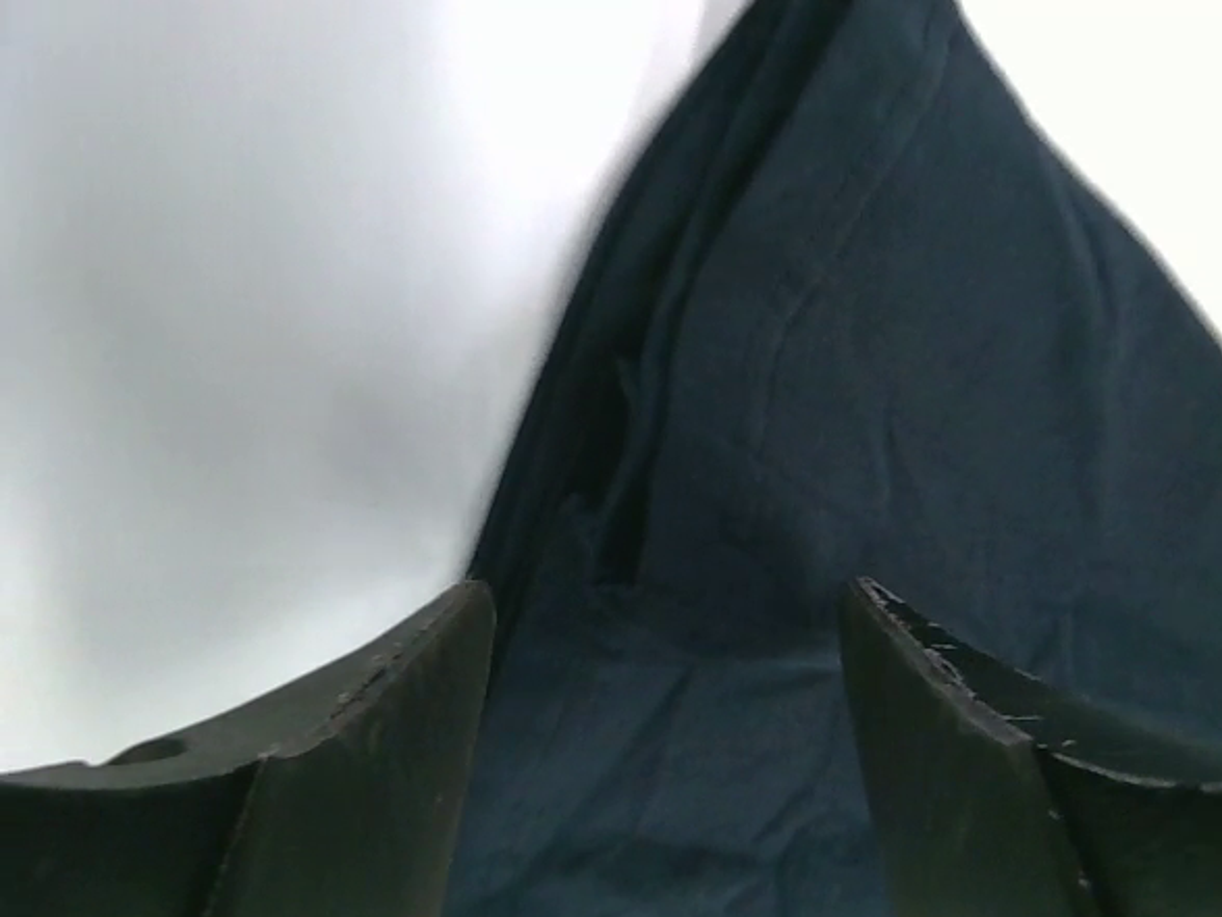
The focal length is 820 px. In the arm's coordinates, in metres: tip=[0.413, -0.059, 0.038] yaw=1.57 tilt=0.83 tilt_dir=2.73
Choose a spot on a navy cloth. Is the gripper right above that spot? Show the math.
Navy cloth: at (865, 344)
Where the gripper would land: (629, 582)
Offset right in the picture ≈ 0.056 m
Offset up in the picture ≈ 0.047 m
Picture right, in the arm's axes = (cos(yaw), sin(yaw)) = (cos(1.57), sin(1.57)) = (0.001, 1.000)
Picture up, in the arm's axes = (-sin(yaw), cos(yaw)) = (-1.000, 0.001)
Move = offset right × picture right + offset up × picture up = 0.056 × (0.001, 1.000) + 0.047 × (-1.000, 0.001) = (-0.047, 0.056) m
Target = tip + move = (0.413, -0.059) + (-0.047, 0.056) = (0.366, -0.003) m
Distance to move = √((-0.047)² + 0.056²) = 0.073 m
Lined up (within 0.02 m)? 0.073 ≥ 0.02, so no
